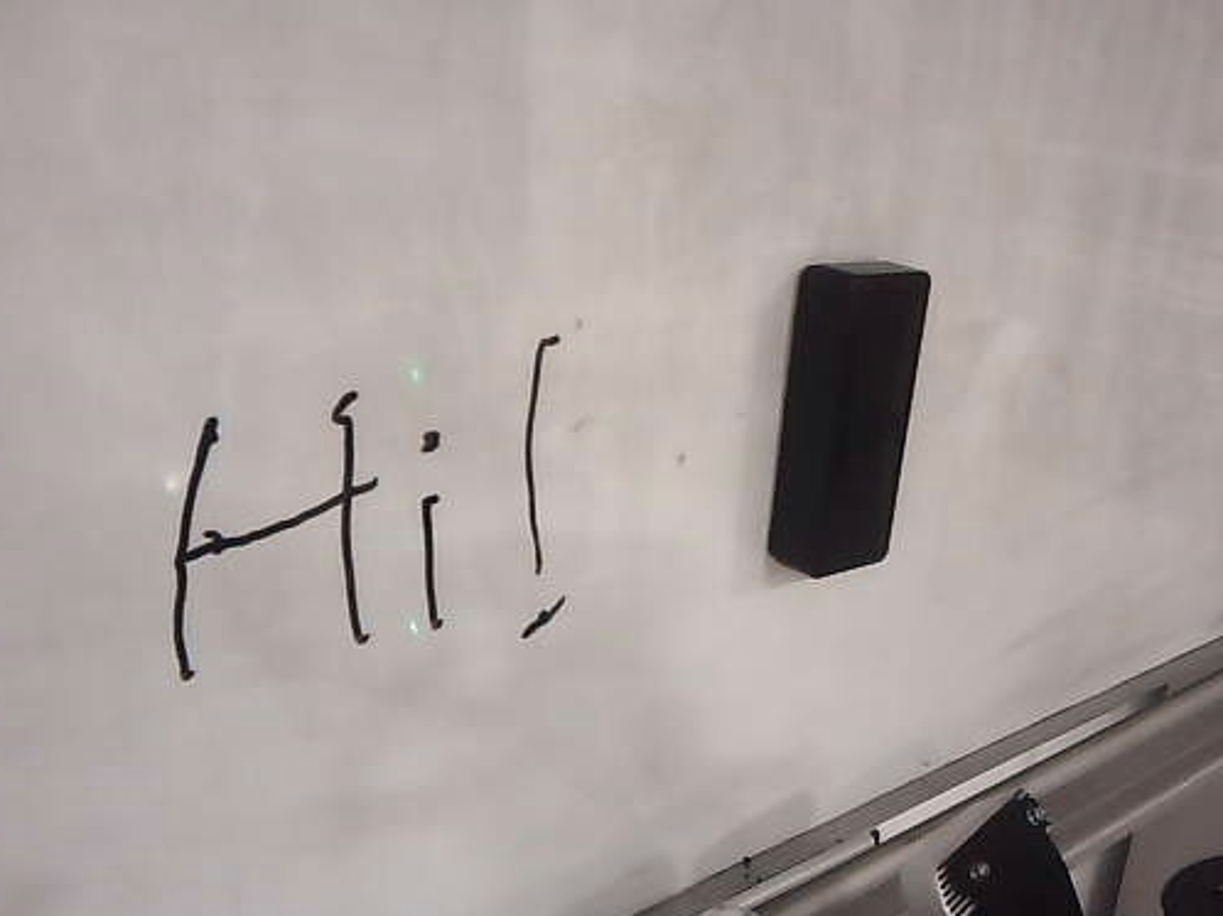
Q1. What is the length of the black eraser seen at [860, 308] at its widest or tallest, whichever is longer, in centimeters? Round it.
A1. Looks like 12 cm.

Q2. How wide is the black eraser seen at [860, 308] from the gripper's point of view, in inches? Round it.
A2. I'd estimate 2 in.

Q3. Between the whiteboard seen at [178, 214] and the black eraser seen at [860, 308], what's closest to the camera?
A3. That's the whiteboard.

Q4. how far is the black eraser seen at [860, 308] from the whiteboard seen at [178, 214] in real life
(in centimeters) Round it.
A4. Around 23 cm.

